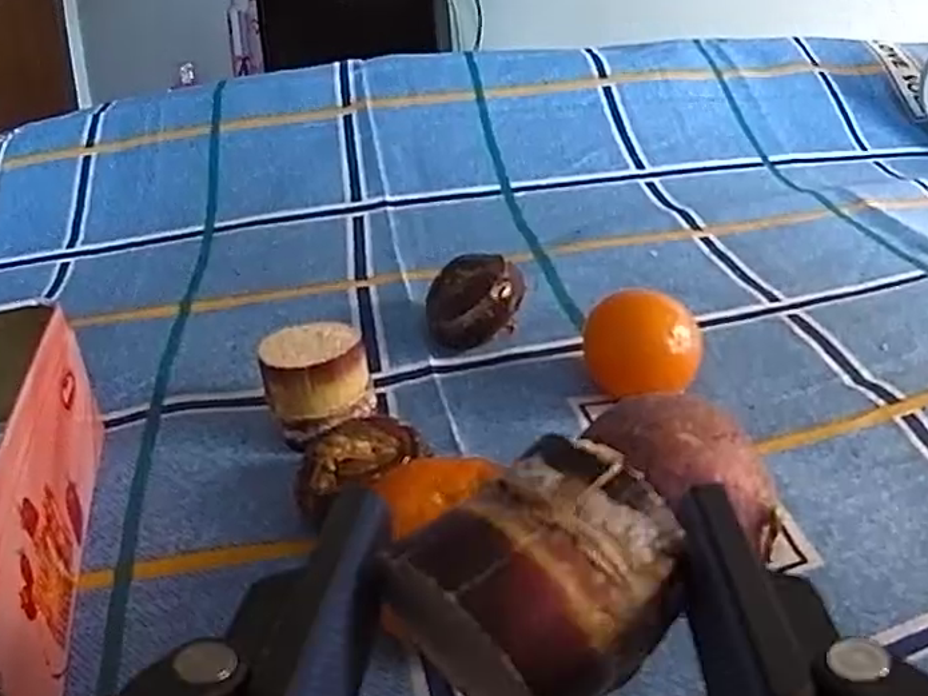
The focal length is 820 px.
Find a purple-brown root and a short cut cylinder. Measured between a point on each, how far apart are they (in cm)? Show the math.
Purple-brown root: pixel (682, 456), depth ≈ 15.7 cm
Short cut cylinder: pixel (315, 369), depth ≈ 23.1 cm
Offset in the image plane ≈ 9.3 cm
Depth offset = 23.1 - 15.7 = 7.4 cm
Total distance = √(offset in the image plane² + depth offset²) = √(9.3² + 7.4²) = 11.9 cm
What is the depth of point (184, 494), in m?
0.217
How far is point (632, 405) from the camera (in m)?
0.173
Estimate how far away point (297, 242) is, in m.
0.383
